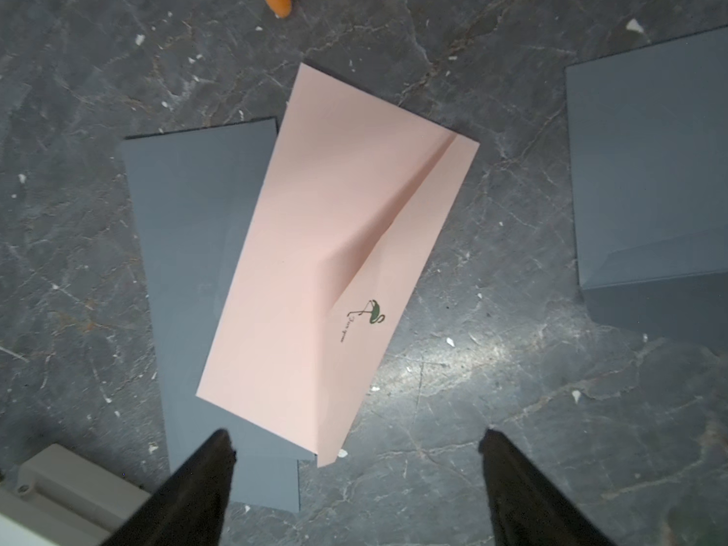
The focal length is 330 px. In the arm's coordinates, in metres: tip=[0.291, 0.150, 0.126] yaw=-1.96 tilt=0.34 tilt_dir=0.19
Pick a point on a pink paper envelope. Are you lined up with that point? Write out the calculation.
Pink paper envelope: pixel (365, 175)
Going straight down, the gripper lands at: (400, 309)
Offset right in the image ~ -0.023 m
Offset up in the image ~ 0.076 m
Image right, in the arm's axes = (cos(yaw), sin(yaw)) = (cos(-1.96), sin(-1.96)) = (-0.379, -0.925)
Image up, in the arm's axes = (-sin(yaw), cos(yaw)) = (0.925, -0.379)
Move = offset right * image right + offset up * image up = -0.023 * (-0.379, -0.925) + 0.076 * (0.925, -0.379) = (0.079, -0.008) m
Target = tip + move = (0.291, 0.150) + (0.079, -0.008) = (0.370, 0.142) m
Distance to move = sqrt(0.079**2 + (-0.008)**2) = 0.079 m
Lined up (within 0.02 m)? 0.079 >= 0.02, so no
